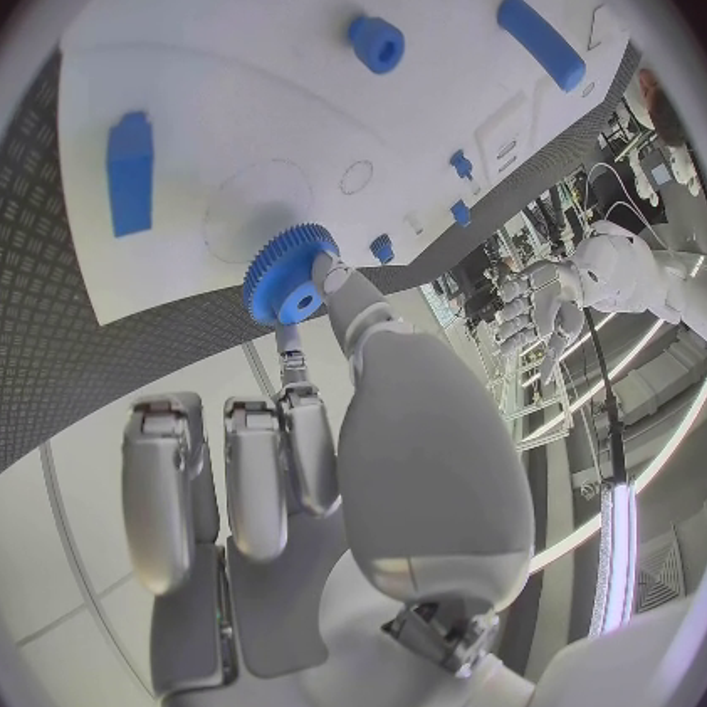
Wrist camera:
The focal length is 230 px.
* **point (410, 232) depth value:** 261 mm
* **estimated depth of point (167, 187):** 62 mm
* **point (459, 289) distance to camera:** 1967 mm
